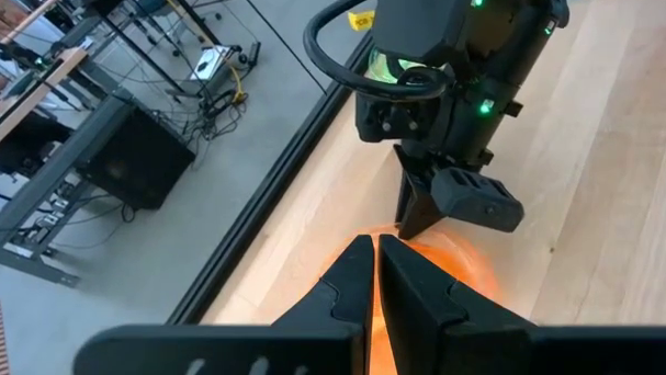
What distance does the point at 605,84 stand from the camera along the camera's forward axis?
1.060ft

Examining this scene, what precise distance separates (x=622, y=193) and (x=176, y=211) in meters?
2.404

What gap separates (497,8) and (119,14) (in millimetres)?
3086

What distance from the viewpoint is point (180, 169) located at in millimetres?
2493

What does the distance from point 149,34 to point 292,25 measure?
1329 millimetres

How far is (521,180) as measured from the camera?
0.312 meters

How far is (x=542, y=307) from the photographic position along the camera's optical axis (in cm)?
25.0

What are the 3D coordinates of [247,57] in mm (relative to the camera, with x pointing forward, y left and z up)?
(2969, 708, 1077)

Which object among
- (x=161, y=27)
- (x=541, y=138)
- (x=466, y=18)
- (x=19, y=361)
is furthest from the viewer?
(x=161, y=27)

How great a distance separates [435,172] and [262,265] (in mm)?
233

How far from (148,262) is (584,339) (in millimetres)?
2439

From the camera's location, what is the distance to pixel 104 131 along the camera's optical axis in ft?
6.938

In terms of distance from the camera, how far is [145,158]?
2293mm

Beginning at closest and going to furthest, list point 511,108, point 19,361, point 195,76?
1. point 511,108
2. point 19,361
3. point 195,76

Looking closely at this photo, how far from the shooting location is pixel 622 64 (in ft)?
1.071

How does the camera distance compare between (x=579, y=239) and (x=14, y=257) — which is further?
(x=14, y=257)

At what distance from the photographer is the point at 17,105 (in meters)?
2.018

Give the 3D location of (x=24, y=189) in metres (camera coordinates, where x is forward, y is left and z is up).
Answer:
(2.138, 1.845, -0.010)

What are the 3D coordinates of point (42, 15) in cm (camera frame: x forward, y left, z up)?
(315.5, 254.5, 150.3)

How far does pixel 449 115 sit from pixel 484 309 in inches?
8.22

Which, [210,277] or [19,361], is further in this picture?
[19,361]

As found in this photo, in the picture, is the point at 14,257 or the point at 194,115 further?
the point at 194,115

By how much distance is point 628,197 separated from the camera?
0.262m
